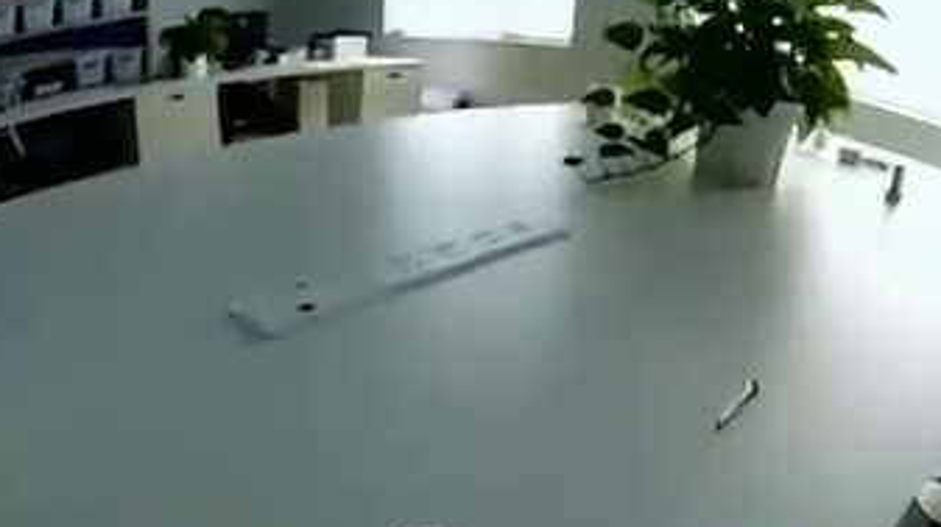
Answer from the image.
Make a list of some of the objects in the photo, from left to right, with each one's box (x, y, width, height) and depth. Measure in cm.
- white storage bin: [75, 50, 34, 39]; 361.6 cm
- white cabinet: [134, 81, 87, 84]; 230.5 cm
- green potted plant: [159, 8, 73, 67]; 255.7 cm
- white power strip: [229, 220, 338, 120]; 37.1 cm

